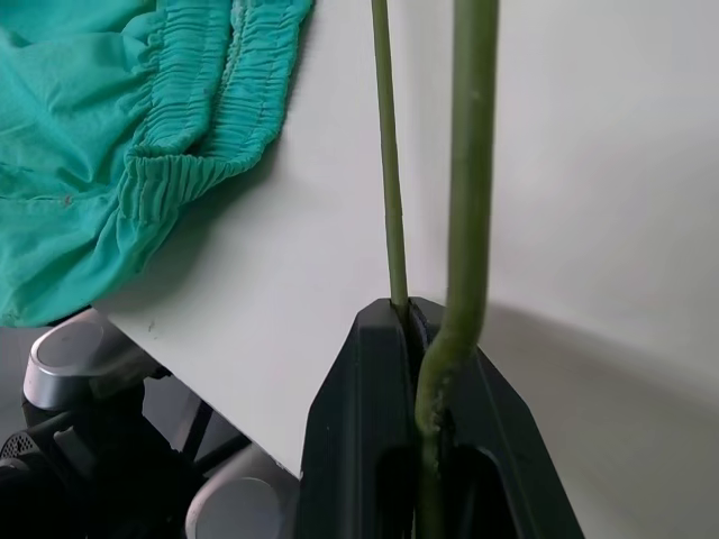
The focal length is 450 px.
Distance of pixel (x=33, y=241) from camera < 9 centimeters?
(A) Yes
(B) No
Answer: (B)
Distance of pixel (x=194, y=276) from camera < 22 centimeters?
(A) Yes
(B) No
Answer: (A)
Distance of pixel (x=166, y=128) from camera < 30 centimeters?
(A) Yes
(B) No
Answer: (A)
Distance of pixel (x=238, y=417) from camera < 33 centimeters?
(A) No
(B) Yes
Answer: (B)
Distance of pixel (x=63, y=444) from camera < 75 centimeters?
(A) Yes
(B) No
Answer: (A)
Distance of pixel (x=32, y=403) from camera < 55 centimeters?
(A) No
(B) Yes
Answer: (B)
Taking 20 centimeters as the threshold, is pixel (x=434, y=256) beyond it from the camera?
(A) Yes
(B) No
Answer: (B)
